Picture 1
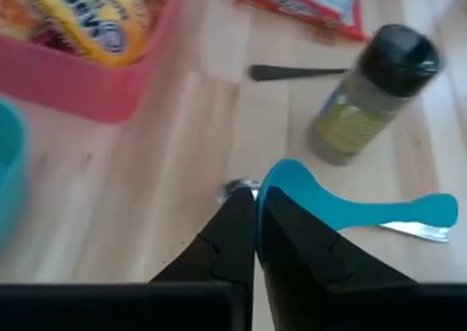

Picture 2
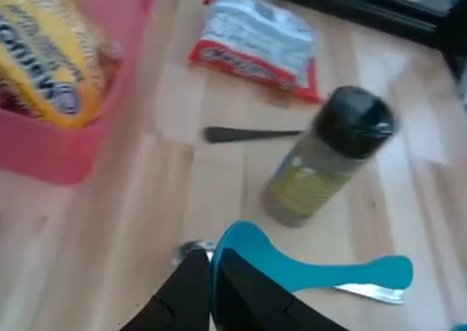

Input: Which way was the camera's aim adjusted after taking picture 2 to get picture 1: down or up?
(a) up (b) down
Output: (b)
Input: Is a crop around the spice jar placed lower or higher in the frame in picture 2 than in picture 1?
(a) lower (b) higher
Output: (a)
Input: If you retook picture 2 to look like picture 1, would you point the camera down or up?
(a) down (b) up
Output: (a)
